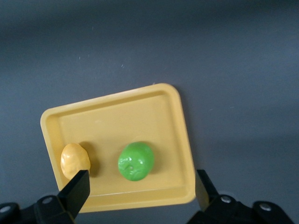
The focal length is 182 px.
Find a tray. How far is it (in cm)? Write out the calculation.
Pixel: (117, 121)
Endpoints: (106, 96), (132, 208)
Size in pixels = sqrt((132 - 106)^2 + (208 - 96)^2) = 115 px
True size: about 26.3 cm
Depth = focal length * true size / size in pixels = 182 * 26.3 / 115 = 41.6 cm
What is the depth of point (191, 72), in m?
0.375
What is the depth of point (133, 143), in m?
0.407
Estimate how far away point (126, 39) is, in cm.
38.7
